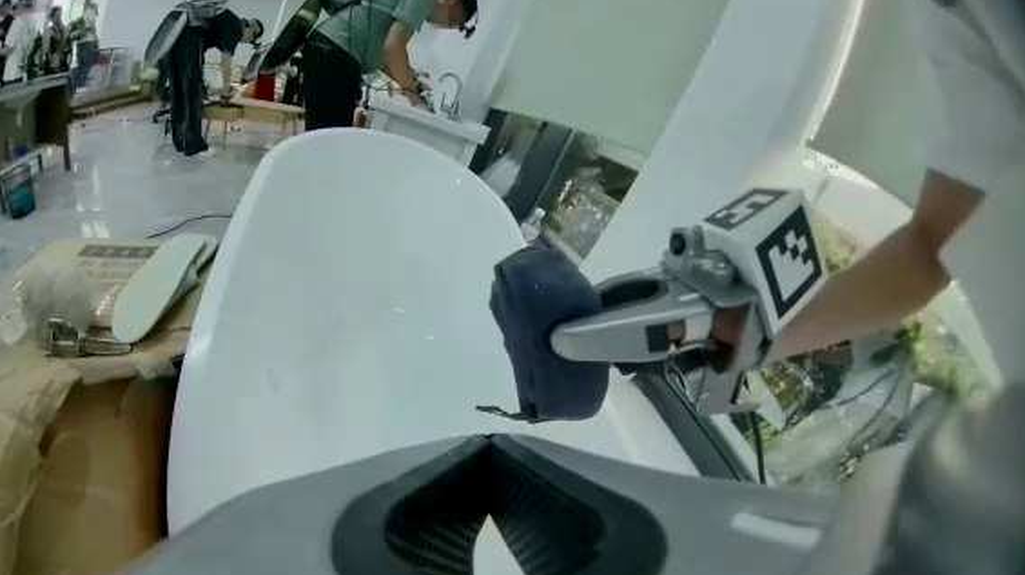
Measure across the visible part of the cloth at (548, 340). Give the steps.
Actual span ≈ 12.7 cm
Endpoints: (542, 421), (556, 252)
Span in the image = √((556 − 542)² + (421 − 252)²) = 170 px
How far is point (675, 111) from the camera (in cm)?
40.3
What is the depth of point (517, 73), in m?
1.221
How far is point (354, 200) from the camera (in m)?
0.792
